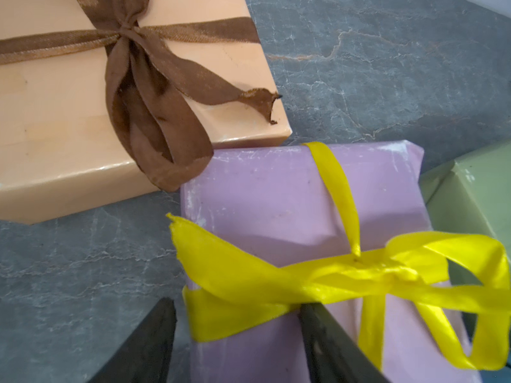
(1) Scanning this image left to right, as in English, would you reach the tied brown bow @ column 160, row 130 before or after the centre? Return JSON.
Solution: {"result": "before"}
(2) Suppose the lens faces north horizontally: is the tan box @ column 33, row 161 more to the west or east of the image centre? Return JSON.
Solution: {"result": "west"}
